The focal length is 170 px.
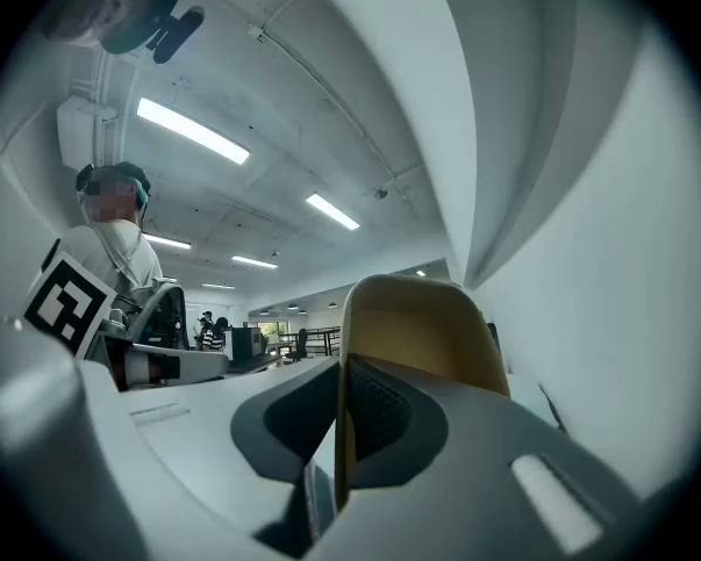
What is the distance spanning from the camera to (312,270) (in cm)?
523.5

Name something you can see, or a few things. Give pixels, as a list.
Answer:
- tan wall [422, 330]

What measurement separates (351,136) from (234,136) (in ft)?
4.734

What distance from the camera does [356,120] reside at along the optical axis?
4.599 ft

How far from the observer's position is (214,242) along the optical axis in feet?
13.348

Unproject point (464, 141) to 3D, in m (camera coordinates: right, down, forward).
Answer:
(0.294, -0.353, 0.328)

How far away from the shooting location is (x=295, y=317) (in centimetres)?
692.2

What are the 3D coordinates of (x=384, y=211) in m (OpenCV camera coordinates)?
(0.669, -1.351, 3.290)

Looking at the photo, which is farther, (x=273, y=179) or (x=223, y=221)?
(x=223, y=221)

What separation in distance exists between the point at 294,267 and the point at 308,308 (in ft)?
7.204

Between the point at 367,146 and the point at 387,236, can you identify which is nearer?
the point at 367,146

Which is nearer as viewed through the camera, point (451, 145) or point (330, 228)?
point (451, 145)

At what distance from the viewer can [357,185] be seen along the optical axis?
2563 mm

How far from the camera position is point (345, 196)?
110.94 inches

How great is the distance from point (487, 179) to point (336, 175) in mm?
2417

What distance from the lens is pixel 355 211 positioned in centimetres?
323.2

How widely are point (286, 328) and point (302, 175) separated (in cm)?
588.5

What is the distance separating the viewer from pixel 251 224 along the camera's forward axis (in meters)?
3.634
